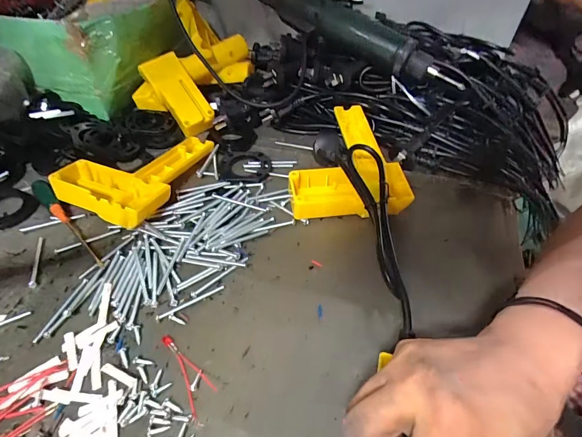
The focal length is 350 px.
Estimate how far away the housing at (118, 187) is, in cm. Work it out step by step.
Edge pixels: (49, 181), (213, 147)
Actual span across the view ~ 17.9 cm
Span in the image = sqrt((213 - 49)**2 + (181 - 147)**2) = 167 px
Depth = focal length * actual span / span in the image = 350 * 17.9 / 167 = 37.5 cm
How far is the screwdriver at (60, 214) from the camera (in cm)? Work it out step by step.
Edge pixels: (39, 180), (99, 266)
Actual span across the view ~ 10.0 cm
Span in the image = sqrt((99 - 39)**2 + (266 - 180)**2) = 105 px
Depth = focal length * actual span / span in the image = 350 * 10.0 / 105 = 33.3 cm
